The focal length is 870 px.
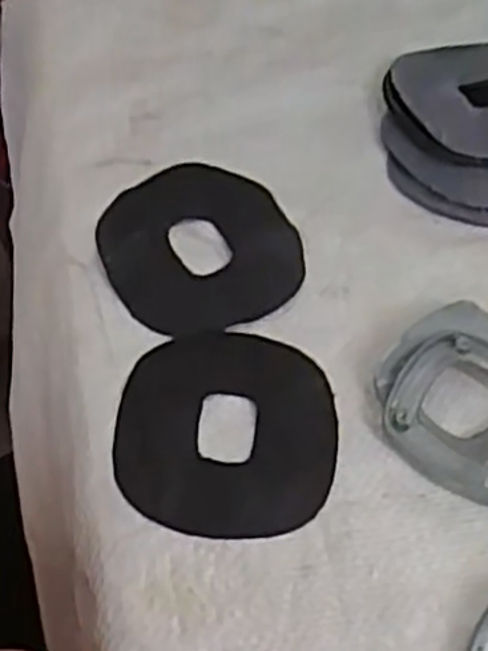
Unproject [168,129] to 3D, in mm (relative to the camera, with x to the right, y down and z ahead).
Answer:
(-34, -85, 397)

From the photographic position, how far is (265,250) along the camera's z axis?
0.355m

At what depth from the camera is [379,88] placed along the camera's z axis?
0.423 meters

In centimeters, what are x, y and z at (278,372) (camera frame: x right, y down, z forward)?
(1.3, 1.8, 32.2)

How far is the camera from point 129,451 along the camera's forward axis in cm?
30.0

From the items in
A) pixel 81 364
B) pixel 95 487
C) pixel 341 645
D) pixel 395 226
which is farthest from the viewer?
pixel 395 226

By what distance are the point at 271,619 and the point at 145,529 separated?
0.170ft

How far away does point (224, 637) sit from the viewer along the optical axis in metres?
0.263

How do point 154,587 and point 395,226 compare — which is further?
point 395,226

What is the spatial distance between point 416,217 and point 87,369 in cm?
15.5

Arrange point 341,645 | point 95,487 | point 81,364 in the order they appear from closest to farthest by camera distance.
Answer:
point 341,645 < point 95,487 < point 81,364

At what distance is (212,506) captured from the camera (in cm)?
28.7

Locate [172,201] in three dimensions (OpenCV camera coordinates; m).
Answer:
(-0.030, -0.050, 0.370)

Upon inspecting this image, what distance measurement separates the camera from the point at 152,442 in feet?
0.994

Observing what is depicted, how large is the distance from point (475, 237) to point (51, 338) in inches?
7.04

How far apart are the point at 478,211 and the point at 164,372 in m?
0.155

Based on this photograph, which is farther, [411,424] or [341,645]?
[411,424]

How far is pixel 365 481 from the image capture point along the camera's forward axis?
11.85 inches

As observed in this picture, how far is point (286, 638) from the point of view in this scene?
0.264 metres

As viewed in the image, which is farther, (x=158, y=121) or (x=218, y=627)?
(x=158, y=121)

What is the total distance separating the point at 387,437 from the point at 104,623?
0.386ft

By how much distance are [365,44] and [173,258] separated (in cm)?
16.6

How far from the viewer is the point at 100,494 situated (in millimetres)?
291
